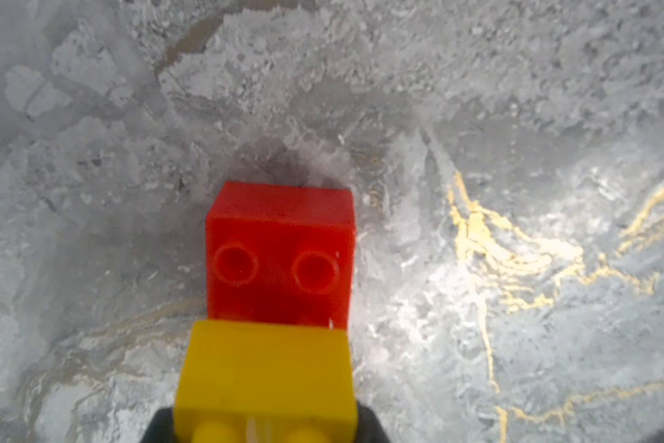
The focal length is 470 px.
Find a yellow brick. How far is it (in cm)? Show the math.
Location: (267, 407)
Edges: (175, 425), (352, 438)
Size in pixels = √((352 - 175)² + (438 - 425)²) = 177 px
Real size ≈ 3.2 cm
Depth = focal length × real size / size in pixels = 470 × 3.2 / 177 = 8.5 cm
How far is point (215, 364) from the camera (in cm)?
9.1
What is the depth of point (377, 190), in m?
0.113
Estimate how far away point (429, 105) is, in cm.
10.7
